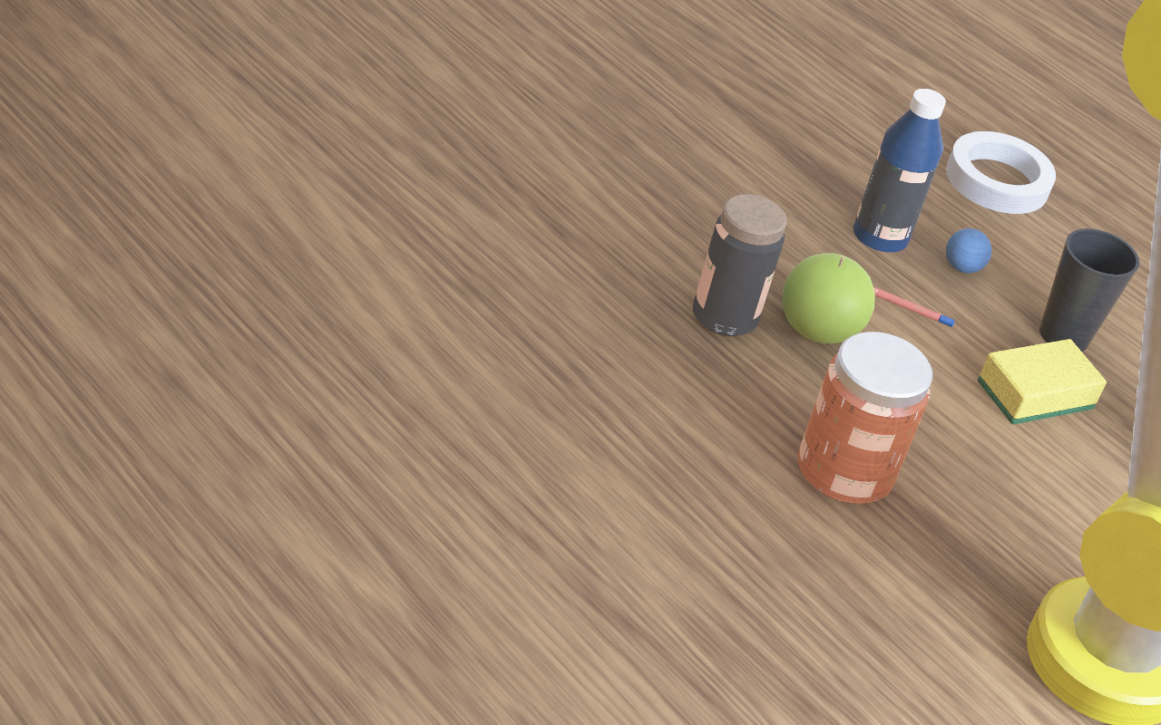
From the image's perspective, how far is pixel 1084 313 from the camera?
170.3 centimetres

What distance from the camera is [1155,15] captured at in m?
1.150

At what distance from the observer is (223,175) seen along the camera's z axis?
1716mm

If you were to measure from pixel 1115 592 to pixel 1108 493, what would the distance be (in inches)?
10.50

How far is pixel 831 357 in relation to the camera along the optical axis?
1676 mm

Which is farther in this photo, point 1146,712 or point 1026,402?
point 1026,402

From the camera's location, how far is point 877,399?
4.797 ft

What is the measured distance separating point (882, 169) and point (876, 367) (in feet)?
1.118

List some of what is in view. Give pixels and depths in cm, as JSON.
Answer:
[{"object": "bottle", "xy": [902, 175], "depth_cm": 174.9}]

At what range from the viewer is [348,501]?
56.87 inches

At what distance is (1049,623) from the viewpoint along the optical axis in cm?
143.1

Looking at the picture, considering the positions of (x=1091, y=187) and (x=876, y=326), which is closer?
(x=876, y=326)

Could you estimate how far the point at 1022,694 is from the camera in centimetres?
141.9

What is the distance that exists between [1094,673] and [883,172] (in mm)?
554

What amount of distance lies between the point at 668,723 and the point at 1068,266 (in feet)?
2.024

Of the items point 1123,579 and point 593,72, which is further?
point 593,72

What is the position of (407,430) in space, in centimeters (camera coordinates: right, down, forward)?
(-13.9, 5.5, 151.3)

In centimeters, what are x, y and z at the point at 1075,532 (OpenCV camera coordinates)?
(41.1, 14.1, 156.2)
